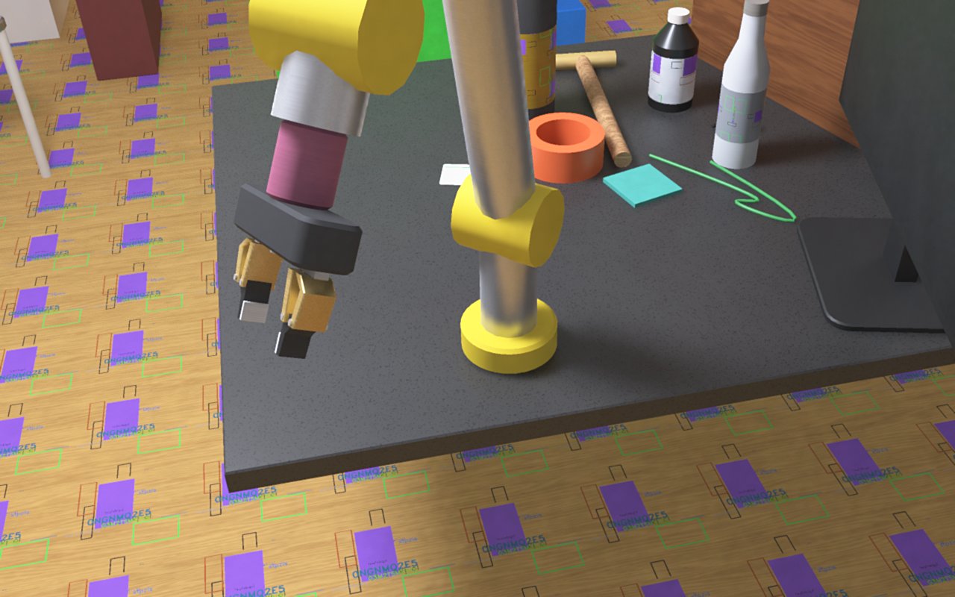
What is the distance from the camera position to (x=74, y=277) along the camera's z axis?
2.50 m

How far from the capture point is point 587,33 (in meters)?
3.57

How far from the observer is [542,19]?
1415mm

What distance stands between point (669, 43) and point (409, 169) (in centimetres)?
42.6

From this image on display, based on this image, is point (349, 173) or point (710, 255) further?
point (349, 173)

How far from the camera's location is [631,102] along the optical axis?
1.59m

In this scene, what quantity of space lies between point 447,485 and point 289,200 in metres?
1.32

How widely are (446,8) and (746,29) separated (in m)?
0.61

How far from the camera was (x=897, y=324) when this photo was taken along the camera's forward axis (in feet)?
3.71

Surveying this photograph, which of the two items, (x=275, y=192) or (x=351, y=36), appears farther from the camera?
(x=275, y=192)

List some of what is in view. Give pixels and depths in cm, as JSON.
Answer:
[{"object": "tile", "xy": [642, 185], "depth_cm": 138.2}]

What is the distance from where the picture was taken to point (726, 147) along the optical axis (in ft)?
4.62

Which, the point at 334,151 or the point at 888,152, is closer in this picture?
the point at 334,151

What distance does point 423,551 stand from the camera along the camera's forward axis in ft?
5.96

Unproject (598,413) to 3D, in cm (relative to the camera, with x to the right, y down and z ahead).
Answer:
(12.5, 11.8, 105.8)

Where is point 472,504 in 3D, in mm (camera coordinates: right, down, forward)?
(-9, 382, 1897)

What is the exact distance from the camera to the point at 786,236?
4.232 feet

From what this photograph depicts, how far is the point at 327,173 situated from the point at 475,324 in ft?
1.46
